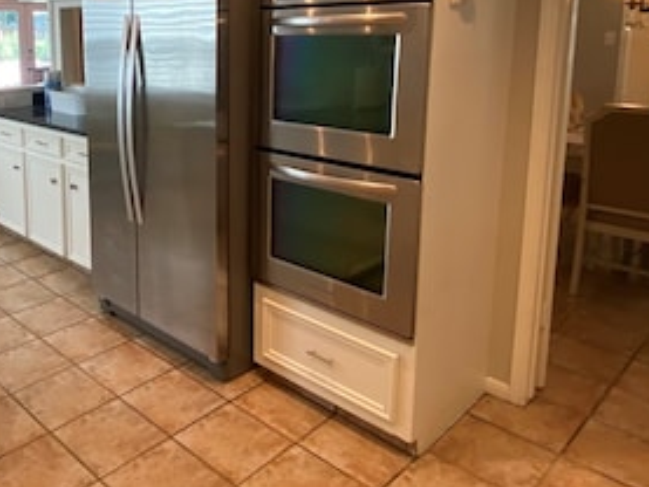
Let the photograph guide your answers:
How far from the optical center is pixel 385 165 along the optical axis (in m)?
2.26

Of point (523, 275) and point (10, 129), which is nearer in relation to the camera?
point (523, 275)

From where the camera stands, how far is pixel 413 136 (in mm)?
2192

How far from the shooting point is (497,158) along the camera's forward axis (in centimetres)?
269

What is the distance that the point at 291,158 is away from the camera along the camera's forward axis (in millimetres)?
2499

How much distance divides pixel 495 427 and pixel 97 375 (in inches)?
62.6

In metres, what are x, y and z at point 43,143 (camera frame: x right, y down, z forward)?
(-1.71, -0.59, 3.59)

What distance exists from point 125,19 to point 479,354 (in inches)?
79.4

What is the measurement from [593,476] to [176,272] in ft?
5.31

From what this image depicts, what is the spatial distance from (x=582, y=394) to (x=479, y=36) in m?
1.58

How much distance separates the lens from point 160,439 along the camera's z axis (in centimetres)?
246

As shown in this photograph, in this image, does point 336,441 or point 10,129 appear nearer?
point 336,441

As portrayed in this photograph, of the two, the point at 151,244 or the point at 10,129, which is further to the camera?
the point at 10,129

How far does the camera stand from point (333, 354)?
266cm

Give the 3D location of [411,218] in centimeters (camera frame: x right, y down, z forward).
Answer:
(26, -10, 228)

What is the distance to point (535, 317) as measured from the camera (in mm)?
2895

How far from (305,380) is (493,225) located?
37.7 inches

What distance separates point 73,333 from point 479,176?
6.51ft

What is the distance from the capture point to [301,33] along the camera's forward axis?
2.33 metres

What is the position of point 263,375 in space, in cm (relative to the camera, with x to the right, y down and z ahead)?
(-30, 56, 296)

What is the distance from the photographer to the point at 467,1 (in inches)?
87.8
